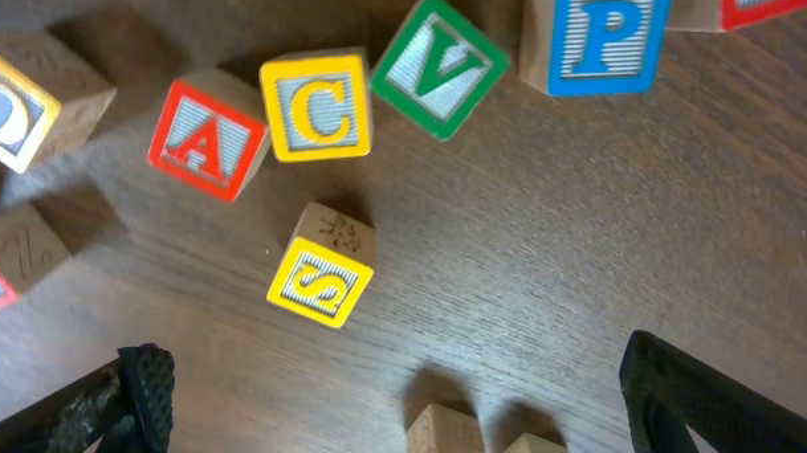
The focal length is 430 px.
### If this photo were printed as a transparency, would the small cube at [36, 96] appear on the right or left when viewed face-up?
left

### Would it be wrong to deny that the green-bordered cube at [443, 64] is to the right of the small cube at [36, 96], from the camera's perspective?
yes

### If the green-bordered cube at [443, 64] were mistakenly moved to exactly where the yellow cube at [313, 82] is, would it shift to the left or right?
left

